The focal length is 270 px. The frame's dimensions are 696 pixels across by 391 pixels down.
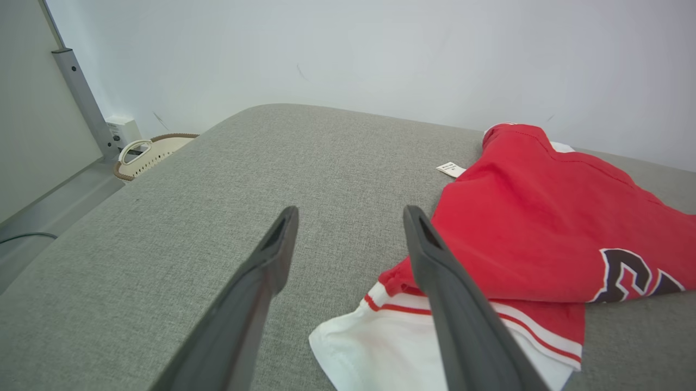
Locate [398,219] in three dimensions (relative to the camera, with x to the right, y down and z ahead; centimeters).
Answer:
(4.7, 2.7, 23.4)

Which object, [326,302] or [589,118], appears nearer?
[326,302]

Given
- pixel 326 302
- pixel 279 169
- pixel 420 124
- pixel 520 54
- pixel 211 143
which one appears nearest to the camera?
pixel 326 302

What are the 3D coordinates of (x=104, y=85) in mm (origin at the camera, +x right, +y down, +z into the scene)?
(-671, -289, 710)

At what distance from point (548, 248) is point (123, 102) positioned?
0.987m

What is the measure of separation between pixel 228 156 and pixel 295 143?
0.080 meters

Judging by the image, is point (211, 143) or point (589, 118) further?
point (589, 118)

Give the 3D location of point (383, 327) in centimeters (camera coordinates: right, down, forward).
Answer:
(2.4, 8.7, 16.4)

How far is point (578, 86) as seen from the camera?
1.640 feet

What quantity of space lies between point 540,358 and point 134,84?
94.9cm

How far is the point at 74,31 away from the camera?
0.633 meters

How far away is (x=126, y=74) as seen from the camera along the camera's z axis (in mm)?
679

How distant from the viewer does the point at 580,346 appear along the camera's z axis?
0.517 feet

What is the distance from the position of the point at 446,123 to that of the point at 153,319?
23.47 inches

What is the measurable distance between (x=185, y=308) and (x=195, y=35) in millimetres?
645

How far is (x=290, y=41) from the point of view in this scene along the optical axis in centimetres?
56.3

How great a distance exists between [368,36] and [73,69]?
729 millimetres

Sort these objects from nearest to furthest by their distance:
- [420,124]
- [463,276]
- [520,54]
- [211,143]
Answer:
[463,276]
[211,143]
[420,124]
[520,54]

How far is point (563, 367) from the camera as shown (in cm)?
15.0

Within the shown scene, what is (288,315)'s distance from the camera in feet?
0.567

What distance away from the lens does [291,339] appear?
163mm

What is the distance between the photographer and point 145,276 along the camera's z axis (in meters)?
0.192

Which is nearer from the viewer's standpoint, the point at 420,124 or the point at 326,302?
the point at 326,302
